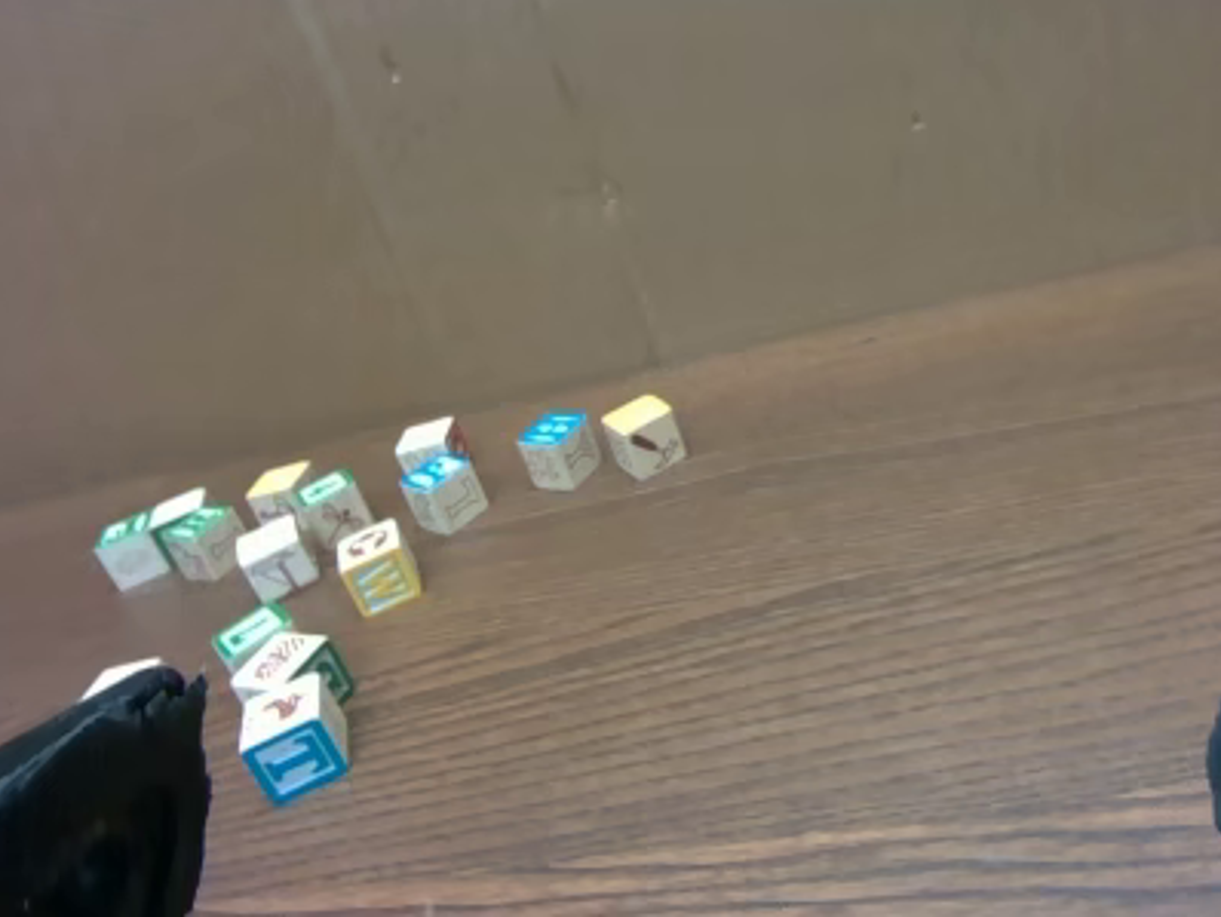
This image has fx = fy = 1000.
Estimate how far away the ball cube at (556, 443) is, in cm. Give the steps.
Actual span ≈ 4.1 cm
Endpoints: (547, 416), (572, 489)
Span in the image = √((572 − 547)² + (489 − 416)²) = 77 px
Distance = focal length × actual span / span in the image = 1000 × 4.1 / 77 = 53.2 cm
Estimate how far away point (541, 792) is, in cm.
34.8
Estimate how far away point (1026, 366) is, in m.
0.520
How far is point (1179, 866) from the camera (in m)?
0.260
